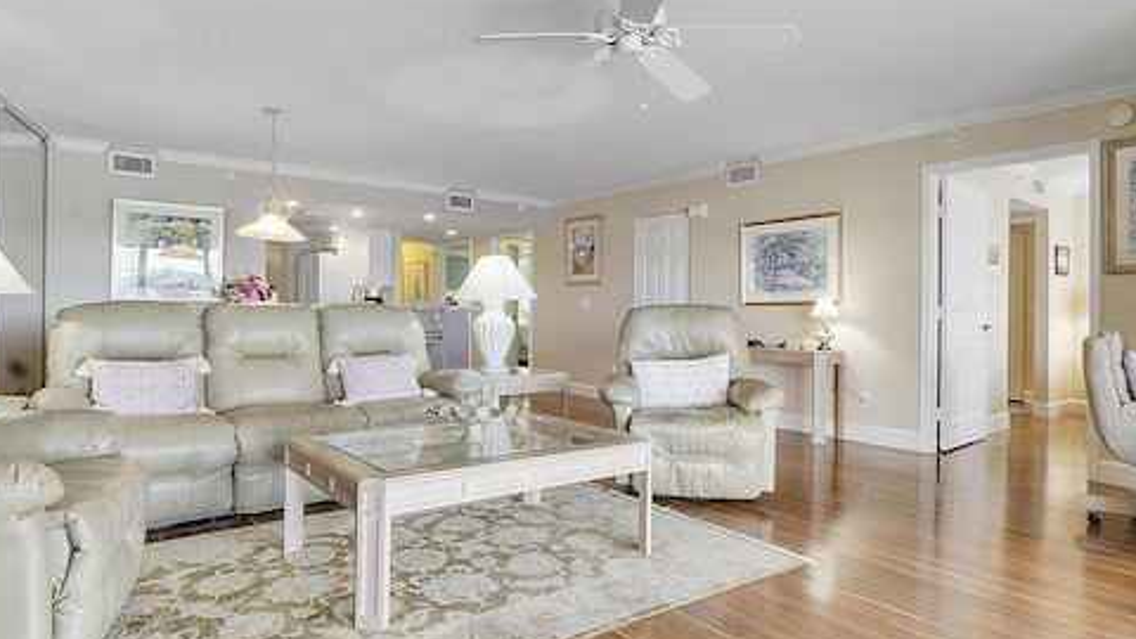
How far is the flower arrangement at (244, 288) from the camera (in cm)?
449.2
